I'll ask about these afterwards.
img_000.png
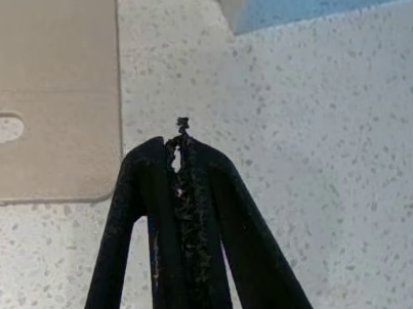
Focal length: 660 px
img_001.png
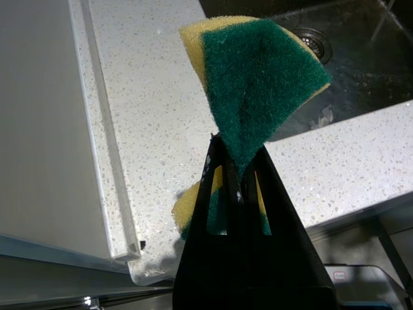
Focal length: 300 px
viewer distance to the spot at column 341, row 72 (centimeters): 60.9
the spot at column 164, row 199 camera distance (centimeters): 28.8
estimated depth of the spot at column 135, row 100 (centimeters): 32.6
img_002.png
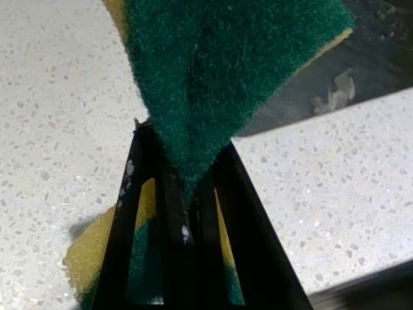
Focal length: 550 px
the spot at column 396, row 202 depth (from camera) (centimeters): 31.3
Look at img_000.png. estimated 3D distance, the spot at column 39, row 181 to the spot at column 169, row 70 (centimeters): 10.2
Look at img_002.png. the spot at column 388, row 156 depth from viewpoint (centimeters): 32.7
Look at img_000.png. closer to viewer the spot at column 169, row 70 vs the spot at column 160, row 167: spot at column 160, row 167
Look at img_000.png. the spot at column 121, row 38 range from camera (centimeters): 38.8
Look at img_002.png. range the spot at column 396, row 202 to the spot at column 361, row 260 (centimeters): 3.9
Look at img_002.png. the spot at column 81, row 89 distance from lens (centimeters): 31.3
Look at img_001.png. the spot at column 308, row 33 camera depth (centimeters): 64.7
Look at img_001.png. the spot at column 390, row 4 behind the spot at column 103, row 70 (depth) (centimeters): 31.2
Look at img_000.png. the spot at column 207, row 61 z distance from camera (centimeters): 39.1
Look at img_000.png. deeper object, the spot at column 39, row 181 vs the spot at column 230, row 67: spot at column 230, row 67
